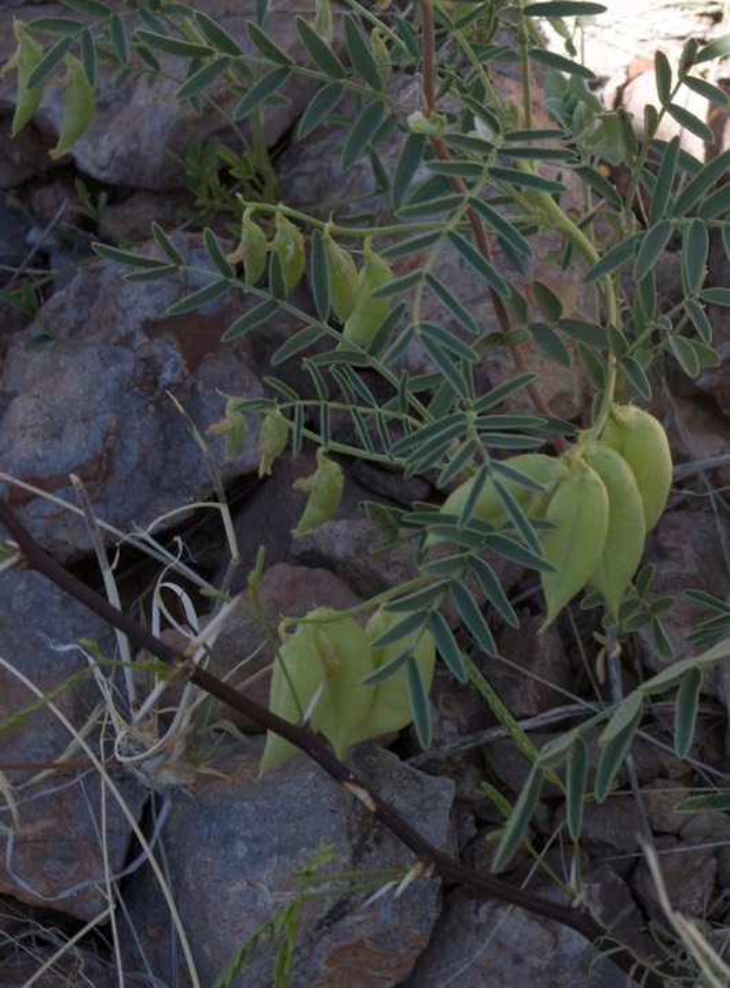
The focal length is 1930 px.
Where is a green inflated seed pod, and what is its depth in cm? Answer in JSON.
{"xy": [617, 525], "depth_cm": 43.4}
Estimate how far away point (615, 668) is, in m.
0.552
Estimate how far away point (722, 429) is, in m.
0.627
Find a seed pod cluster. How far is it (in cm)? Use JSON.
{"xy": [589, 507], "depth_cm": 42.0}
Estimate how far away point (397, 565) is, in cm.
55.5
